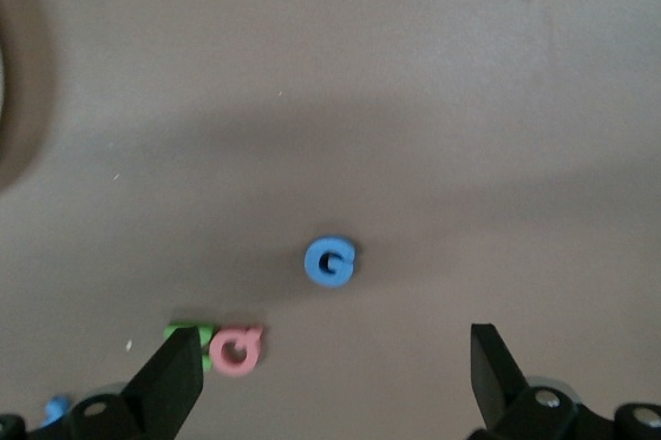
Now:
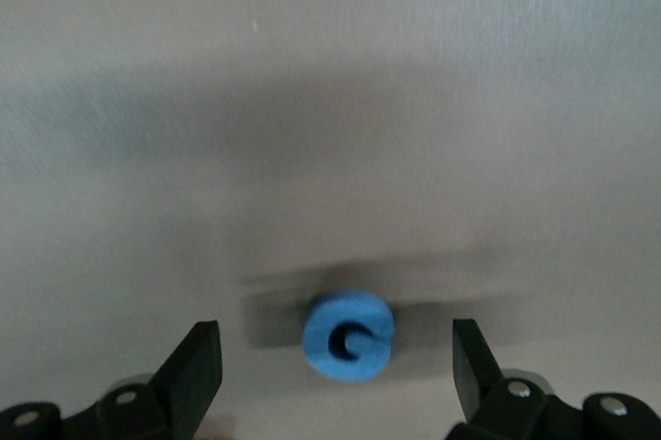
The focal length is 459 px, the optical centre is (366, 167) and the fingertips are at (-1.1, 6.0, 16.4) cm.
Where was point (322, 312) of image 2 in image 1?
[315, 245]
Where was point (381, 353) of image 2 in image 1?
[347, 270]
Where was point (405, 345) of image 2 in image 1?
[364, 266]
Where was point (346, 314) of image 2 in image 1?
[329, 247]
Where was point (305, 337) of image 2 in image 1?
[305, 260]
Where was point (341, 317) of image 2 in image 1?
[326, 249]
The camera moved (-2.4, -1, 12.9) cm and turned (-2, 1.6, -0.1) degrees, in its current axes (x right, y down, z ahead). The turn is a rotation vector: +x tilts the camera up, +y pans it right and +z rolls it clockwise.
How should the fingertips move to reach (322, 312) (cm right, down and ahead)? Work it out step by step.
In image 1: (315, 245)
Lens distortion: small
Corrected for the turn = (315, 245) rotated by (2, -1.6, 0.1) degrees = (302, 229)
Disparity in y = 229 - 312 = -83 px
Pixels from centre = 229 - 167 = 62 px
Depth = (focal length * move down - pixels from centre * move ahead) / disparity = (459 * (-1) - 62 * 12.9) / (-83) = (-459 - 799.8) / (-83) = -1258.8 / (-83) = 15.2 cm
Right of the camera = (x - centre x) * depth / focal length = (322 - 366) * 15.2 / 459 = -1.5 cm
Down from the camera = (y - centre y) * depth / focal length = (312 - 167) * 15.2 / 459 = 4.8 cm
From the fingertips = (right, down, depth) - fingertips = (-1.5, 4.8, 15.2) - (-1.1, 6.0, 16.4) = (-0.4, -1.2, -1.2) cm
Would the fingertips close on that exact spot? maybe
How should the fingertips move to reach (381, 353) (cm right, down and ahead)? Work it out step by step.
In image 1: (347, 270)
Lens distortion: small
Corrected for the turn = (347, 270) rotated by (2, -1.6, 0.1) degrees = (334, 253)
Disparity in y = 253 - 353 = -100 px
Pixels from centre = 253 - 167 = 86 px
Depth = (focal length * move down - pixels from centre * move ahead) / disparity = (459 * (-1) - 86 * 12.9) / (-100) = (-459 - 1109.4) / (-100) = -1568.4 / (-100) = 15.7 cm
Right of the camera = (x - centre x) * depth / focal length = (381 - 366) * 15.7 / 459 = 0.5 cm
Down from the camera = (y - centre y) * depth / focal length = (353 - 167) * 15.7 / 459 = 6.4 cm
From the fingertips = (right, down, depth) - fingertips = (0.5, 6.4, 15.7) - (-1.1, 6.0, 16.4) = (1.6, 0.4, -0.7) cm
Would the fingertips close on that exact spot? yes
